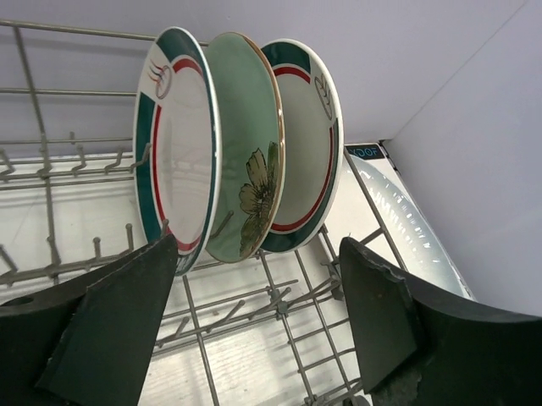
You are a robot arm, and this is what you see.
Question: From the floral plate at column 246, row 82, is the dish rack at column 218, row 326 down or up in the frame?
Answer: down

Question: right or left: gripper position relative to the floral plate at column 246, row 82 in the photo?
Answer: right

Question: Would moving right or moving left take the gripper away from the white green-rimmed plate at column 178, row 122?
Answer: right

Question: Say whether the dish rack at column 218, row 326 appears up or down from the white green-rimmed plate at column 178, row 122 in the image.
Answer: down

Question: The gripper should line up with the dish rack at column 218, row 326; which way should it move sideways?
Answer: left

